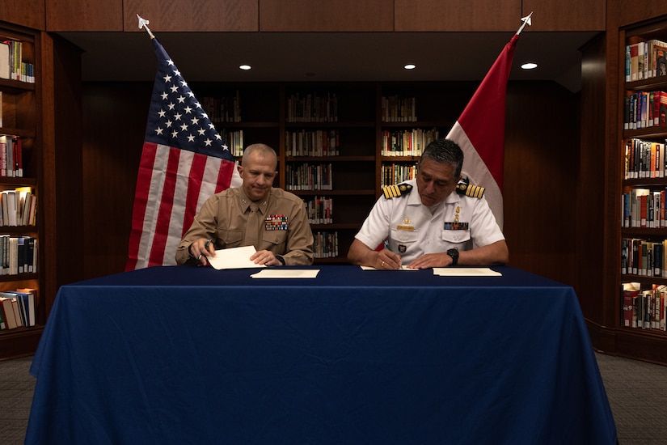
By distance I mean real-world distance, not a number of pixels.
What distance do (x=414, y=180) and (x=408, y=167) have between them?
250 cm

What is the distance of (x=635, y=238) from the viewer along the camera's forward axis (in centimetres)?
338

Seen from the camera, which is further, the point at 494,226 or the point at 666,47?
the point at 666,47

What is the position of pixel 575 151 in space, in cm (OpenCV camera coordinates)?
(253, -74, 489)

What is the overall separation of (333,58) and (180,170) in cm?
178

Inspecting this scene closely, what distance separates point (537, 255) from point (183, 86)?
12.7ft

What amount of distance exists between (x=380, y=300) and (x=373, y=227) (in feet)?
3.46

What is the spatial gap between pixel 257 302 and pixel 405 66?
346cm

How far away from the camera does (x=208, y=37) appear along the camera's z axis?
11.5ft

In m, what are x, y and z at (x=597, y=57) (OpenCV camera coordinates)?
(1.95, -1.21, 3.45)

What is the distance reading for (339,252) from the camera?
508 cm

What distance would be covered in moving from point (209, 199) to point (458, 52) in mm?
2519

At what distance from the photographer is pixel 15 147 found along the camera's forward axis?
10.8ft

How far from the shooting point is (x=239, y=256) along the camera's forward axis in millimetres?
1934

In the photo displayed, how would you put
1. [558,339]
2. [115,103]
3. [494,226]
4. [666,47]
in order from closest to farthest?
[558,339] → [494,226] → [666,47] → [115,103]

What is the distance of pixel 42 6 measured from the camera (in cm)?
333

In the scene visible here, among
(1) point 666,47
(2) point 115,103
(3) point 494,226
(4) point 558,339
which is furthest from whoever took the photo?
(2) point 115,103

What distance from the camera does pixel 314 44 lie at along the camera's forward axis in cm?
366

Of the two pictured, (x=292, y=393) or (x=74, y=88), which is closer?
(x=292, y=393)

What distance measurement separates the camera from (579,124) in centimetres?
482

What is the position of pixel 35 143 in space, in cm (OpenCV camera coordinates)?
(-213, -56, 335)

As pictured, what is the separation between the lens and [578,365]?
132 cm

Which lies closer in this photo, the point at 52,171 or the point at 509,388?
the point at 509,388
